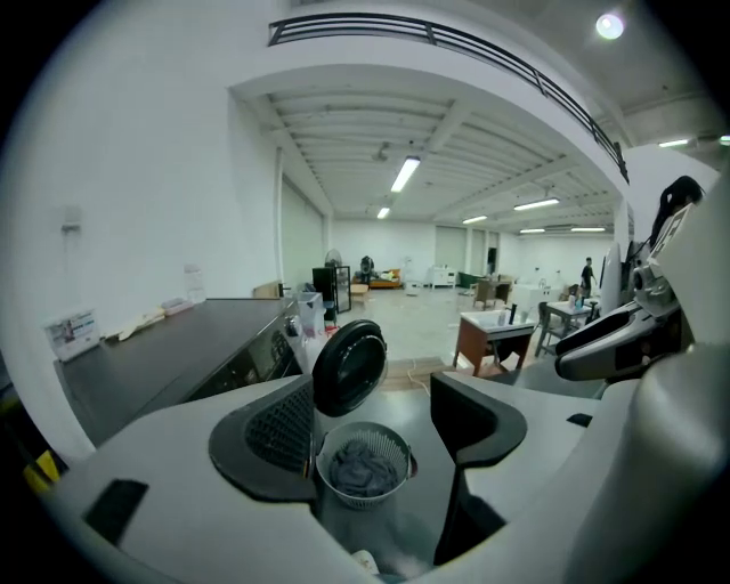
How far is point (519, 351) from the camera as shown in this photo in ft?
4.26

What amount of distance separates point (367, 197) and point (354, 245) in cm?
174.4

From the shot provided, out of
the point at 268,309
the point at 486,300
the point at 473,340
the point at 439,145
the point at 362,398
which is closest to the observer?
the point at 268,309

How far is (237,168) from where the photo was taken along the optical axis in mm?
1063

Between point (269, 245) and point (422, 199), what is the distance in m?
4.08

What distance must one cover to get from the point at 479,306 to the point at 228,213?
5122 millimetres

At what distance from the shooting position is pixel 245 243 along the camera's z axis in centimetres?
134.8

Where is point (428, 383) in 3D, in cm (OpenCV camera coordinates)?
(50.5, 79.1, 133.4)

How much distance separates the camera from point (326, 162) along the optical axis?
2.52 m

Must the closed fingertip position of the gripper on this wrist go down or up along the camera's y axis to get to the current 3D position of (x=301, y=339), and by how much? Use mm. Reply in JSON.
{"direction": "down", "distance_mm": 115}

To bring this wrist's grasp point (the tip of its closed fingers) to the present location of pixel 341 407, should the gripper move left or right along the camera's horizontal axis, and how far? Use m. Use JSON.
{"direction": "left", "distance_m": 0.130}

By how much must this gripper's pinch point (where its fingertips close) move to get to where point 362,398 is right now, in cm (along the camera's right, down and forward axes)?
(-4.1, 43.9, 60.7)

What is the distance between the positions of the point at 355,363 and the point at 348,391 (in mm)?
127

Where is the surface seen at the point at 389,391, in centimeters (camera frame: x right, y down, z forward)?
(15.0, 74.7, 117.5)

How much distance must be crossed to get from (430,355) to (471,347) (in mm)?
884

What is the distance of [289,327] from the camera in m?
0.46

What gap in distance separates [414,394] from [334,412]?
715 millimetres

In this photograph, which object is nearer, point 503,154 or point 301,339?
point 301,339

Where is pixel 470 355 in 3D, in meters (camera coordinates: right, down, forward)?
(0.877, 0.552, 1.322)

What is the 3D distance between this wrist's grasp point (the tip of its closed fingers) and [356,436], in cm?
82.7

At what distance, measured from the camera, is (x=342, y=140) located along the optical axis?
1.93 metres

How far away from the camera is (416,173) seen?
2879 millimetres

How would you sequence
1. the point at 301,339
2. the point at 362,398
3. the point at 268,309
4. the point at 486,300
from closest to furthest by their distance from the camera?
the point at 268,309
the point at 301,339
the point at 362,398
the point at 486,300

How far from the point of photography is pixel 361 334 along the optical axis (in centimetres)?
72.6

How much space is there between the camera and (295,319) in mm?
494

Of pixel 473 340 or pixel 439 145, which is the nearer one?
pixel 473 340

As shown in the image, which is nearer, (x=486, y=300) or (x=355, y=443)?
(x=355, y=443)
